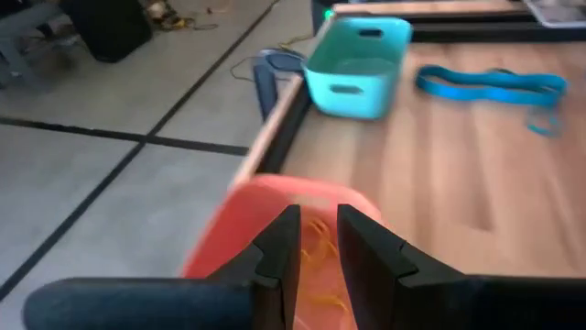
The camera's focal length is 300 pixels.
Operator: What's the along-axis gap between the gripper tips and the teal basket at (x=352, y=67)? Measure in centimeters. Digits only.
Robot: 33.9
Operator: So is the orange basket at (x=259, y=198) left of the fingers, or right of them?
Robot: left
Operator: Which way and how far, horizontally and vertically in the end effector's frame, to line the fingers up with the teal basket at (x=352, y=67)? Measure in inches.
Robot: 2.7 right, then 1.8 up
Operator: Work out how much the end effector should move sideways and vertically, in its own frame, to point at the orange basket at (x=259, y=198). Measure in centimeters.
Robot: 3.6 left, then 3.9 down
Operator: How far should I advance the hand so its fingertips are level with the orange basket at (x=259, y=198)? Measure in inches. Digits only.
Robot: 3.8
